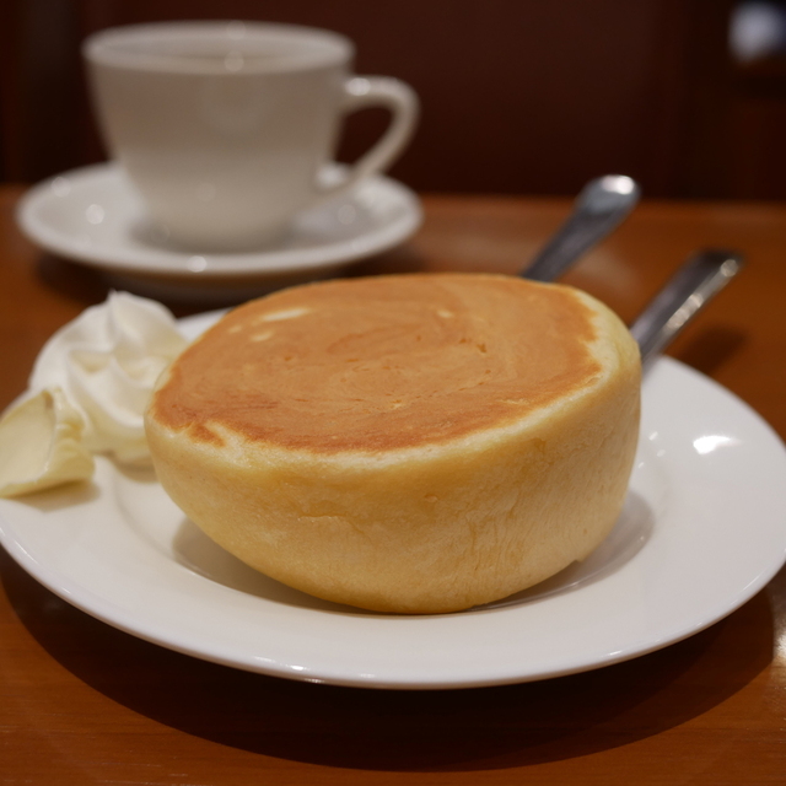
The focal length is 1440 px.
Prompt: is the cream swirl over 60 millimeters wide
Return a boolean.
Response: False

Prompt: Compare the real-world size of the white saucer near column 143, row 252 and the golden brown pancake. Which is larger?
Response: The white saucer.

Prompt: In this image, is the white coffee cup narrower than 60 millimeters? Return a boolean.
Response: False

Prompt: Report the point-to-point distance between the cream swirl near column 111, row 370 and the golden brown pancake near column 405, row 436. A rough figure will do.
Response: 106 millimeters.

